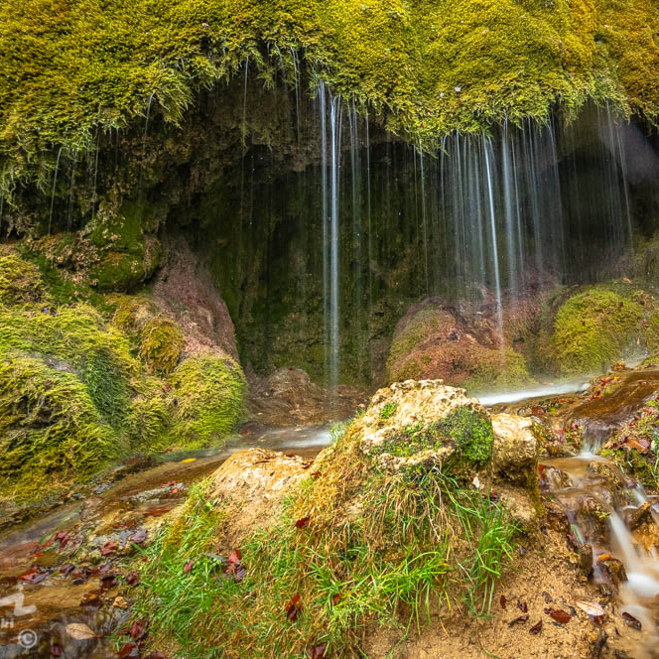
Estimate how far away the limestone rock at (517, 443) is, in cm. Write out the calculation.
Opposite edges: (514, 414), (514, 481)
True size ≈ 37.7 cm
Apparent size = 481 − 414 = 67 px
Focal length ≈ 520 px
Distance from the camera = focal length × true size ÷ apparent size = 520 × 37.7 ÷ 67 = 292.6 cm
